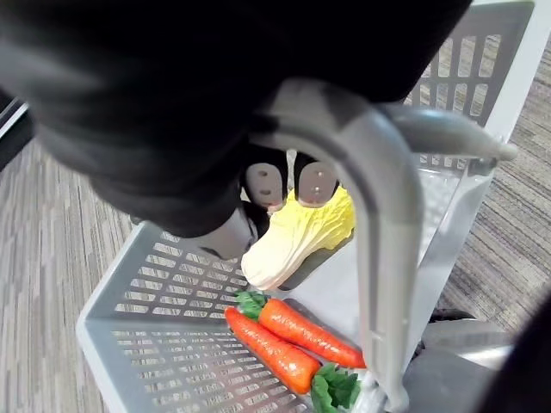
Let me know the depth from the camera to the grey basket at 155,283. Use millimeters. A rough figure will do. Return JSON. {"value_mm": 323}
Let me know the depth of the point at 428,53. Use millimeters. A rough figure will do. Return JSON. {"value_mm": 60}
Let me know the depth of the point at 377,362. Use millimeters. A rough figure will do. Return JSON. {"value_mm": 106}
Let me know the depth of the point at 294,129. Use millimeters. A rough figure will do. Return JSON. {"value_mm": 65}
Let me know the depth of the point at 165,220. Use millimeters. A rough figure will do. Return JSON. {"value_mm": 78}
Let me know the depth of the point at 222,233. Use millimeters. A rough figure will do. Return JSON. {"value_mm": 96}
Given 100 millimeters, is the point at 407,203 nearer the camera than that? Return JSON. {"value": true}
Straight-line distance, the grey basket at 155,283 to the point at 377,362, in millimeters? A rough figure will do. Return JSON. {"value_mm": 286}
